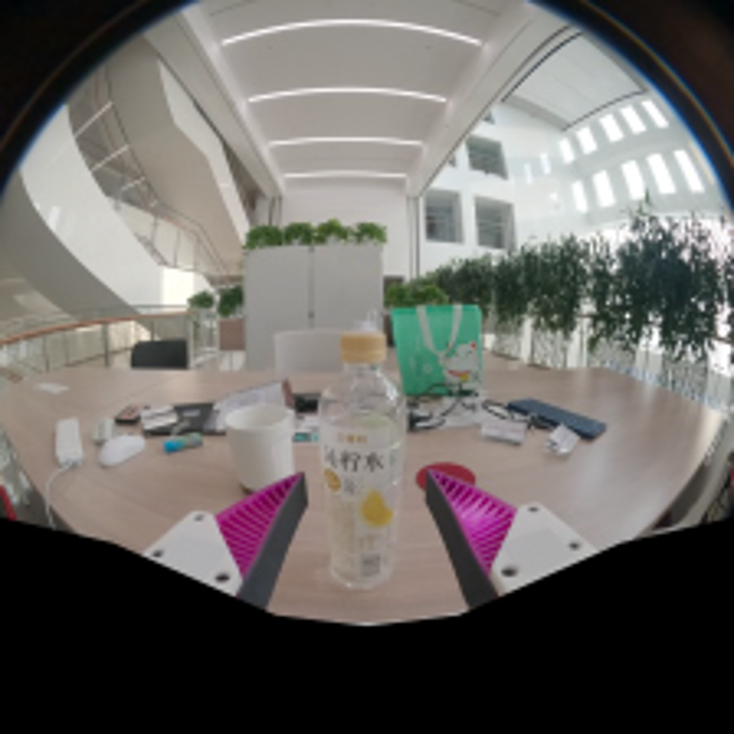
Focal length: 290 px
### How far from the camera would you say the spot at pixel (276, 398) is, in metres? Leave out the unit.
0.651

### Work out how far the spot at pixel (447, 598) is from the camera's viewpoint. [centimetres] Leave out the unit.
18.0

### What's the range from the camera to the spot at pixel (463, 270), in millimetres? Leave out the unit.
4479

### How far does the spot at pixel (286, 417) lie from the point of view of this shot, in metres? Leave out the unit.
0.351

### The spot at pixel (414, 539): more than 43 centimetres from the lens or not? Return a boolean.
false

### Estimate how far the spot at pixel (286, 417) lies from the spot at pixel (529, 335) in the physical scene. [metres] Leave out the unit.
3.531

